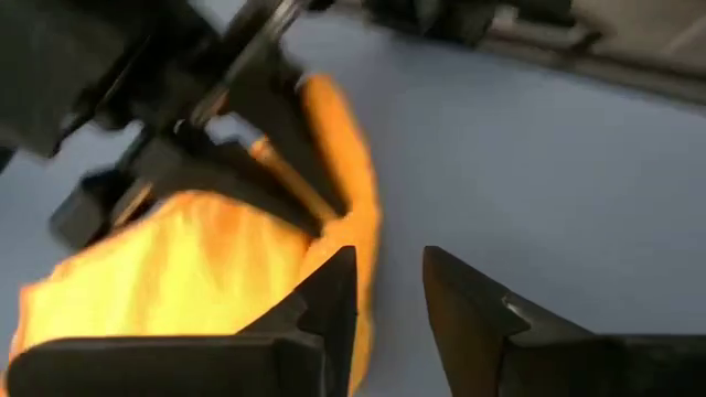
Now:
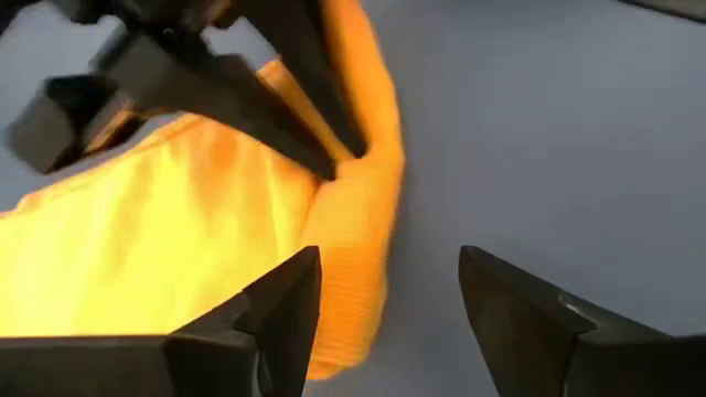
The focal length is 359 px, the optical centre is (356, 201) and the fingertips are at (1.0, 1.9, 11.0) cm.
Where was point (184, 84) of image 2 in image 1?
[192, 171]
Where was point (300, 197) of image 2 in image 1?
[293, 255]
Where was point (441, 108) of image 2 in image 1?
[412, 172]
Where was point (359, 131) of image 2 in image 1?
[339, 194]
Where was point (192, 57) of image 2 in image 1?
[198, 150]
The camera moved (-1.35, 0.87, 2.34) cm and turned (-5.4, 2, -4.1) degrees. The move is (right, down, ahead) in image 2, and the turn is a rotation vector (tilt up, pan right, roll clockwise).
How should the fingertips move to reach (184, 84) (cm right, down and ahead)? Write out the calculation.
In image 1: (192, 171)
Lens distortion: small
Corrected for the turn = (192, 171) rotated by (5.4, -2, 4.1) degrees = (178, 123)
Shift in y = 123 - 84 = 39 px
Pixels from centre = 123 - 201 = -78 px
Depth = (focal length · move down - pixels from centre · move ahead) / shift = (359 · 0.87 - (-78) · 2.34) / 39 = (312.33 - (-182.52)) / 39 = 494.85 / 39 = 12.7 cm
Right of the camera = (x - centre x) · depth / focal length = (184 - 356) · 12.7 / 359 = -6.1 cm
Down from the camera = (y - centre y) · depth / focal length = (84 - 201) · 12.7 / 359 = -4.1 cm
Offset = (right, down, depth) - fingertips = (-6.1, -4.1, 12.7) - (1.0, 1.9, 11.0) = (-7.1, -6.0, 1.7) cm
Between the fingers? no
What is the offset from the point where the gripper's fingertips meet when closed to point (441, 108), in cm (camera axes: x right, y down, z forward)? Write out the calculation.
In image 1: (412, 172)
Lens distortion: small
Corrected for the turn = (412, 172) rotated by (5.4, -2, 4.1) degrees = (403, 142)
Shift in x = 403 - 441 = -38 px
Pixels from centre = 403 - 356 = 47 px
Depth = (focal length · move right - pixels from centre · move ahead) / shift = (359 · (-1.35) - 47 · 2.34) / (-38) = (-484.65 - 109.98) / (-38) = -594.63 / (-38) = 15.6 cm
Right of the camera = (x - centre x) · depth / focal length = (441 - 356) · 15.6 / 359 = 3.7 cm
Down from the camera = (y - centre y) · depth / focal length = (108 - 201) · 15.6 / 359 = -4.0 cm
Offset = (right, down, depth) - fingertips = (3.7, -4.0, 15.6) - (1.0, 1.9, 11.0) = (2.7, -5.9, 4.6) cm
Between the fingers? no
